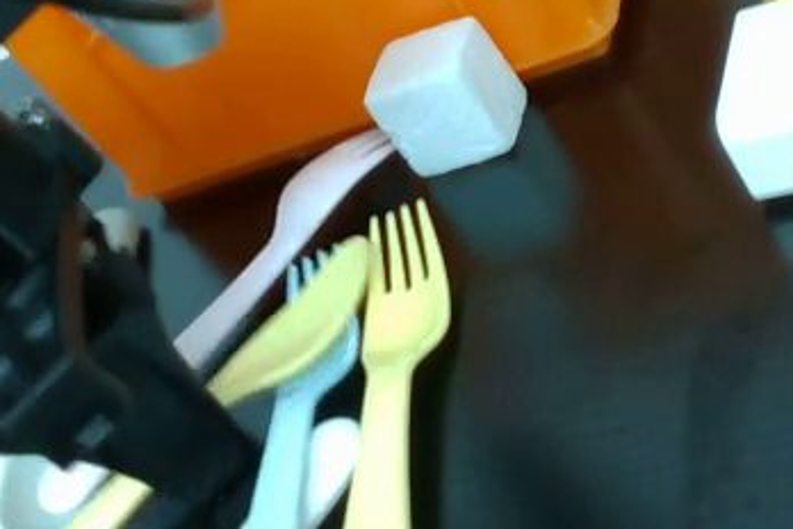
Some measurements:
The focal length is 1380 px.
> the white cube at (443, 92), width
4.2 cm wide.
